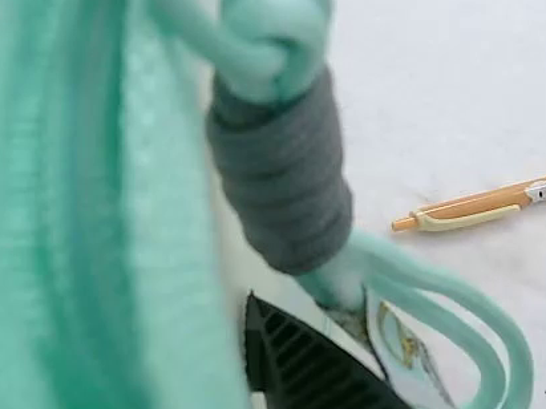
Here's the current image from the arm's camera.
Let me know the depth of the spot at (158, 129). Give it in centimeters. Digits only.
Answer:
11.8
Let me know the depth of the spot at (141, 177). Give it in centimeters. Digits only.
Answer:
11.8
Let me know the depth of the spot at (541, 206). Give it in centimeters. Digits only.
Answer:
28.3
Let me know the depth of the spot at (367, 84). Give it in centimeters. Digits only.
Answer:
34.3
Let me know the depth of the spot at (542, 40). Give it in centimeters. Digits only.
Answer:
33.8
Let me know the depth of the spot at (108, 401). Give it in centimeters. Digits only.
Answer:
12.4
